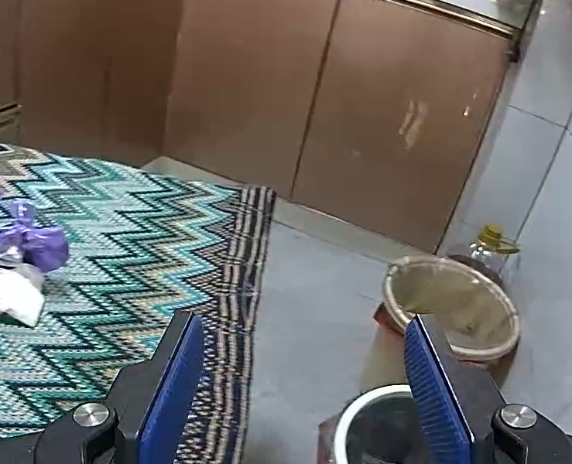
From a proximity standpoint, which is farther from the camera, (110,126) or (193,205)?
(110,126)

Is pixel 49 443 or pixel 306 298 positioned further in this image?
pixel 306 298

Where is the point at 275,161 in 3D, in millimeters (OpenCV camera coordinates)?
(-31, -204, 1369)

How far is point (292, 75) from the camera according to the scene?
1.231 meters

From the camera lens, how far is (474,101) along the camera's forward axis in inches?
43.15

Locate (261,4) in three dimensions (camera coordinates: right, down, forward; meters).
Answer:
(-0.070, -0.602, 1.166)

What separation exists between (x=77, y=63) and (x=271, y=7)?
0.528m

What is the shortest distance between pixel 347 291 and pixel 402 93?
53.5 cm

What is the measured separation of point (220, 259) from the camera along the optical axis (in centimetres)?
49.1

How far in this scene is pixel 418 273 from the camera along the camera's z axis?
93.0 cm

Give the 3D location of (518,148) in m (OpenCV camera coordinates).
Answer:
(0.509, -0.177, 0.947)

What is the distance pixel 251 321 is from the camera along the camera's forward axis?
427 mm

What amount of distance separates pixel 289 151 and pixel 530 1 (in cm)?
76.3

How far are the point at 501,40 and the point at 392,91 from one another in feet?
1.027

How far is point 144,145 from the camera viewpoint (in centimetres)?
137.0

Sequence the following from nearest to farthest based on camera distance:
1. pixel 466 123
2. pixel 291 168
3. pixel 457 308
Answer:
pixel 457 308
pixel 466 123
pixel 291 168

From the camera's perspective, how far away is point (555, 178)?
34.60 inches

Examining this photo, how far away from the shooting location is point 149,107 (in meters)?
1.317

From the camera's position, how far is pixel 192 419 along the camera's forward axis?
1.067ft

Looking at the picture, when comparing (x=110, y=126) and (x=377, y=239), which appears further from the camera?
(x=377, y=239)

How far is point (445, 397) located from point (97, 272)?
0.408 metres

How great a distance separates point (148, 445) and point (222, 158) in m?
1.386

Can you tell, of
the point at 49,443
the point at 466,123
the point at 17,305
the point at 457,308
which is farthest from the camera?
the point at 466,123
